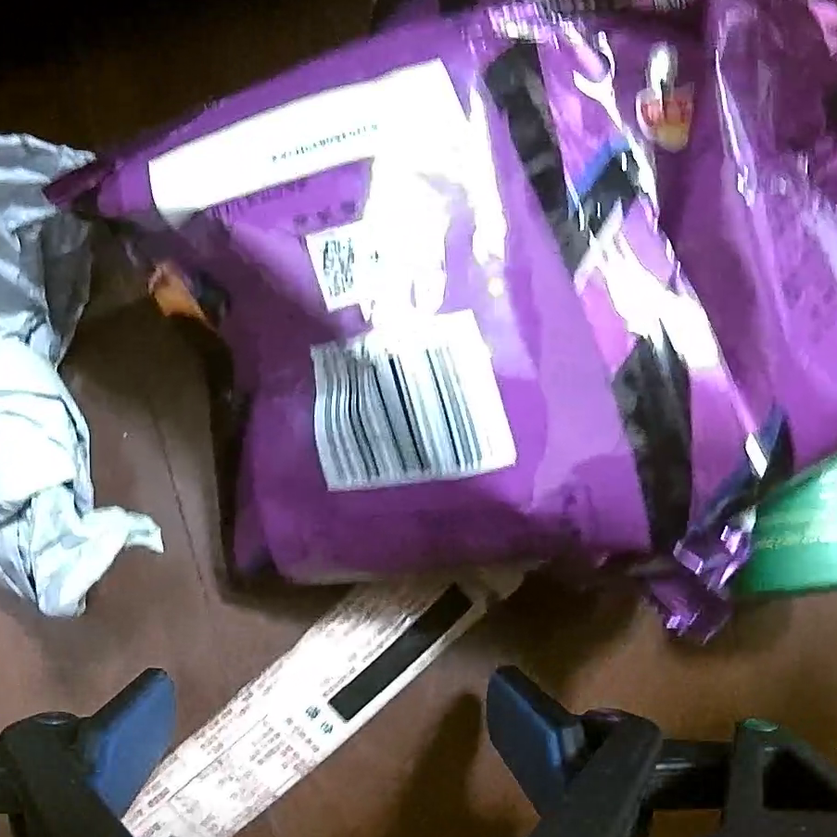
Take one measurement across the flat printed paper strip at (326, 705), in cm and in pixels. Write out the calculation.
Physical span ≈ 2.6 cm
Edges: (281, 655), (353, 735)
Span in the image = √((353 - 281)² + (735 - 655)²) = 108 px
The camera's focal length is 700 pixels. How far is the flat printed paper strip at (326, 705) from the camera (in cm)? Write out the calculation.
Depth = focal length × physical span / span in the image = 700 × 2.6 / 108 = 16.9 cm
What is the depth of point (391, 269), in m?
0.12
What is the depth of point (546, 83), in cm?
11.5
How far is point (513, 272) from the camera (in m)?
0.12
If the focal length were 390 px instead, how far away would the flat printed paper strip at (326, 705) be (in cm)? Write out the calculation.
Depth = focal length × physical span / span in the image = 390 × 2.6 / 108 = 9.4 cm
